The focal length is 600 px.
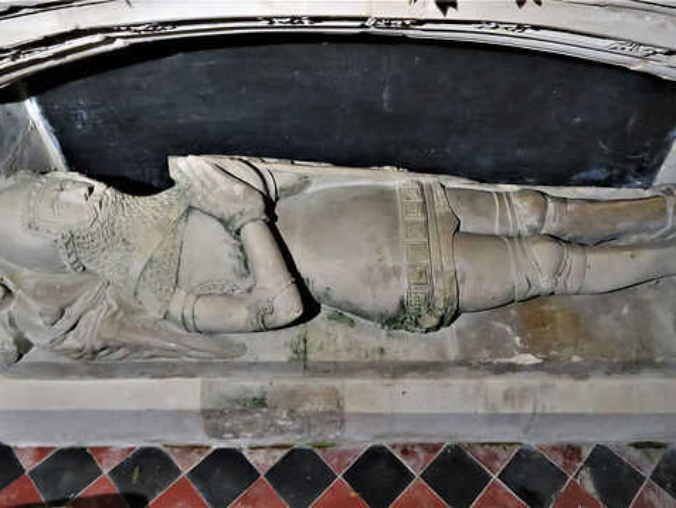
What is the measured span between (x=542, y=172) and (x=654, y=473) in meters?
1.59

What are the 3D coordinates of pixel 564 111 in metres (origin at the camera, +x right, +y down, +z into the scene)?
(1.11, -0.70, 2.94)

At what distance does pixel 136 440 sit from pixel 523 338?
6.33ft

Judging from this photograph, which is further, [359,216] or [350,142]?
[350,142]

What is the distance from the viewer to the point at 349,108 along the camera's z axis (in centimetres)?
293

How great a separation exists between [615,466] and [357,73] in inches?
87.7

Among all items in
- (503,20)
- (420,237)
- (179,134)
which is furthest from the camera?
(179,134)

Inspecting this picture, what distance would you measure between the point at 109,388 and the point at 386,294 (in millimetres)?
1379

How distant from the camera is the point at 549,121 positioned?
2.99m

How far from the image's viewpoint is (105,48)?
2334 millimetres

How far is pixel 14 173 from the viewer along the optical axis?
2779mm

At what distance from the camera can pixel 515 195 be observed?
275 cm

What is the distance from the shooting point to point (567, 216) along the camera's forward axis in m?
2.70

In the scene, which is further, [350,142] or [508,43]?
[350,142]

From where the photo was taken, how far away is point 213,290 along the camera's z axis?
2583 millimetres

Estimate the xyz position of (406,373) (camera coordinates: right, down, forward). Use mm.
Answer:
(314, 551, 2777)

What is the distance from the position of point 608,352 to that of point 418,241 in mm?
1017

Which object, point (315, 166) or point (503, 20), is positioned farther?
point (315, 166)

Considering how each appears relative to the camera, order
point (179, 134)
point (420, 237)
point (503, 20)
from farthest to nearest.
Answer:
point (179, 134) > point (420, 237) > point (503, 20)

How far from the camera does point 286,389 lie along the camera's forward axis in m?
2.80

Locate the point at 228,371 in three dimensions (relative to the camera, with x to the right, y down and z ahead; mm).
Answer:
(-501, 537, 2786)

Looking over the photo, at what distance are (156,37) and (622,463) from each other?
280 cm

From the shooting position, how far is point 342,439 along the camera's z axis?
9.63 ft
